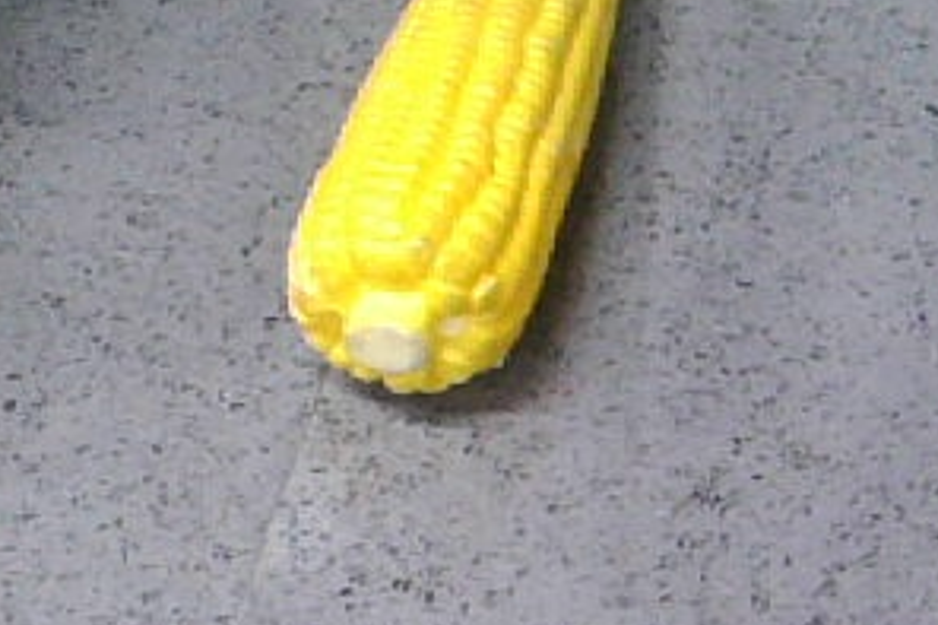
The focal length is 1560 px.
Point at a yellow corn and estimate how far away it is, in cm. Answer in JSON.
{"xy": [429, 220], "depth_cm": 29.7}
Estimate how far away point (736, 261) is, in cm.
35.7
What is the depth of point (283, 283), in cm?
35.0
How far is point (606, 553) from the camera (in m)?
0.308
